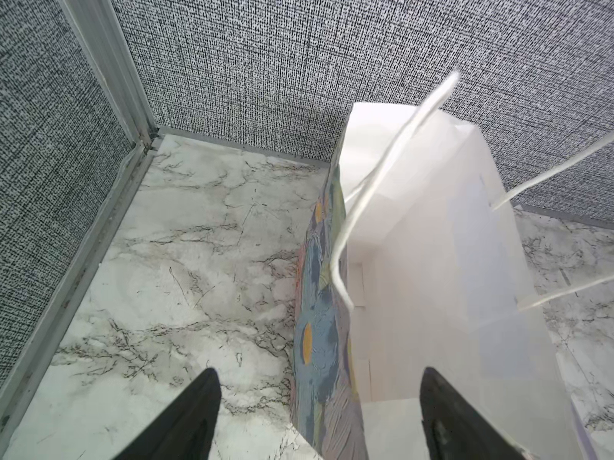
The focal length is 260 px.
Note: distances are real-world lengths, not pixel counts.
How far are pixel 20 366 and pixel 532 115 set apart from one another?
845 mm

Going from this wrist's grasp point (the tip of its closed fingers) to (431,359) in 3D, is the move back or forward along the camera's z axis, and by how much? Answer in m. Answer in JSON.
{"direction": "forward", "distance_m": 0.129}

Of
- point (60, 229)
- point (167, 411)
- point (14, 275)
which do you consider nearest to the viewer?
point (167, 411)

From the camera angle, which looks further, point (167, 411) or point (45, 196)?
point (45, 196)

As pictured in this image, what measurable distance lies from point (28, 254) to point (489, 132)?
29.13 inches

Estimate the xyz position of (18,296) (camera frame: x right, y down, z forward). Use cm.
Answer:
(-36.1, 7.8, 33.7)

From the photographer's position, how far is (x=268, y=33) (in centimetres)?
38.3

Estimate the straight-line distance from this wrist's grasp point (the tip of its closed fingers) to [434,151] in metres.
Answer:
0.221

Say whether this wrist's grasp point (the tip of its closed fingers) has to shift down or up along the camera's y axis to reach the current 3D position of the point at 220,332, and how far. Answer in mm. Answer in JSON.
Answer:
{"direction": "down", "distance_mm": 77}

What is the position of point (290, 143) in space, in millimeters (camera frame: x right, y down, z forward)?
(-31, -164, 528)

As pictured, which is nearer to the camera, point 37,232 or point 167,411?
point 167,411

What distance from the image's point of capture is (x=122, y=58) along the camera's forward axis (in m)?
0.416

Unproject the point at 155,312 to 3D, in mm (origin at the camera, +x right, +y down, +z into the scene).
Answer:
(-200, 103, 347)

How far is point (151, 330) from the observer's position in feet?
1.104

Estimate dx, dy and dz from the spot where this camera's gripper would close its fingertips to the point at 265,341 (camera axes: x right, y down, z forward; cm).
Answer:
(-5.9, 9.0, 25.8)

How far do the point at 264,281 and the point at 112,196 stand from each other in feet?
1.028

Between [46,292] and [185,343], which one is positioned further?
[46,292]

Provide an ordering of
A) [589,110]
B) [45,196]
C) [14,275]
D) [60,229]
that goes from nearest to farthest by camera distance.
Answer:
[14,275] → [45,196] → [60,229] → [589,110]

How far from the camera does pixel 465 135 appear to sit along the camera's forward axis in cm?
21.1

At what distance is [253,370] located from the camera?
0.333 m

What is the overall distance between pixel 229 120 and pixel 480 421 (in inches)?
21.07

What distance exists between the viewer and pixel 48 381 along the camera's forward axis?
29.8cm

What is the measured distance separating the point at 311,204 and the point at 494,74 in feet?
1.144

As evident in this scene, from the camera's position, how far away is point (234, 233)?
0.420 meters

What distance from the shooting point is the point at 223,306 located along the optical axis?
0.364 metres

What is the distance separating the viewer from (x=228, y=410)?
309 millimetres

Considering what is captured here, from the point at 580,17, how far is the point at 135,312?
27.09 inches
